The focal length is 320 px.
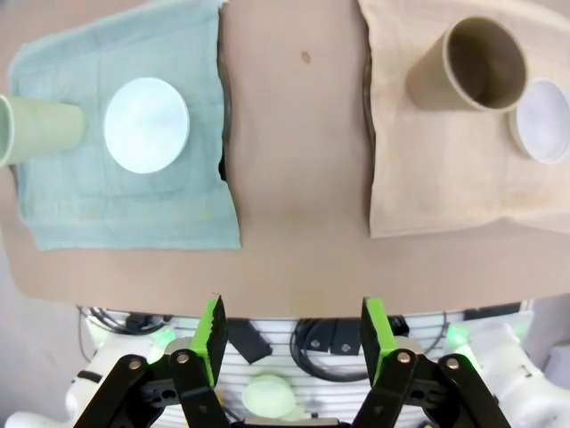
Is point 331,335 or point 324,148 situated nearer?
point 324,148

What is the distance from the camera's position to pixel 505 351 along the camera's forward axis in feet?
1.67

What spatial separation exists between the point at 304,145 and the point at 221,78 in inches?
5.23

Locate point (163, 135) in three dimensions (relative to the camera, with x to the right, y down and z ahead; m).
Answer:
(-0.142, -0.097, 0.348)

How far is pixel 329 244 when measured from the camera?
0.43 meters

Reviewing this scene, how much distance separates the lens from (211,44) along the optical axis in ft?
1.19

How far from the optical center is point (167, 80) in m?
0.38

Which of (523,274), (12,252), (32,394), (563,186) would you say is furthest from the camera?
(32,394)

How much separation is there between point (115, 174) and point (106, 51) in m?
0.18

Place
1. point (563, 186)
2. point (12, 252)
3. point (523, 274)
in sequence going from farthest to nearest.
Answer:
point (12, 252)
point (523, 274)
point (563, 186)

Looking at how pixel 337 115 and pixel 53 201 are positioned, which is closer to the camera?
pixel 337 115

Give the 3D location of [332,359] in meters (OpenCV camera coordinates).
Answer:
(0.098, 0.297, 0.638)

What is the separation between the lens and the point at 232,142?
40.1 centimetres

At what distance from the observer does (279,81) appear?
37.8 centimetres

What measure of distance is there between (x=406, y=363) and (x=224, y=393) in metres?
0.72

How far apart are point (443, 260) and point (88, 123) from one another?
0.55m

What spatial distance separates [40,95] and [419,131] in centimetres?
57.0

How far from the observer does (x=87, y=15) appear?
0.36 m

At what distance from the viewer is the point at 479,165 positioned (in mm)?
376

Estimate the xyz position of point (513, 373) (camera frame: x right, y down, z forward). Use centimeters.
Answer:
(42.2, 28.6, 44.7)

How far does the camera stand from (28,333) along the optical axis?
1.61m

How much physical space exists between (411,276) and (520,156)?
237 mm

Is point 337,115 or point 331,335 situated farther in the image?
point 331,335
